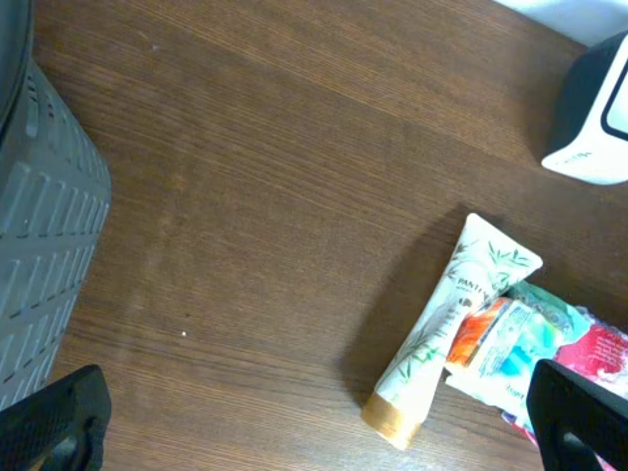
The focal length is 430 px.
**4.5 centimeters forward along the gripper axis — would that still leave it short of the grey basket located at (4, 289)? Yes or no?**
yes

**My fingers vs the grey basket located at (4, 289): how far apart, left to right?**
It comes to 12.5 centimeters left.

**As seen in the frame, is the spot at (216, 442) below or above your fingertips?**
The spot at (216, 442) appears below the fingertips in the frame.

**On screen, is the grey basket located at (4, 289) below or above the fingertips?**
The grey basket located at (4, 289) appears above the fingertips in the photo.

